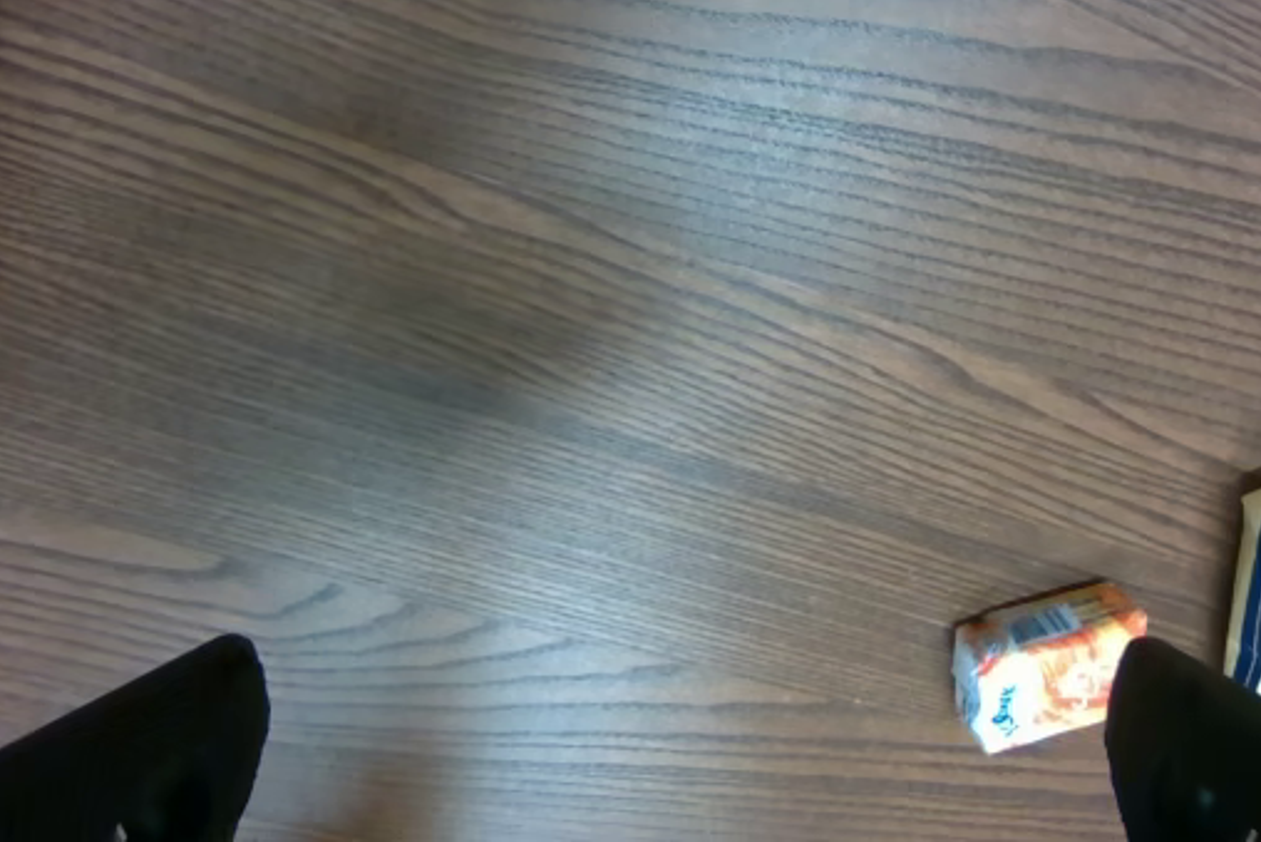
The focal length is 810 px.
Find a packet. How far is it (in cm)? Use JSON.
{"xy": [1036, 654], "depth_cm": 32.3}
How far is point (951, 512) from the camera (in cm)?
33.1
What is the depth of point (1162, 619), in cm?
36.1
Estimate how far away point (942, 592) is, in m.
0.342
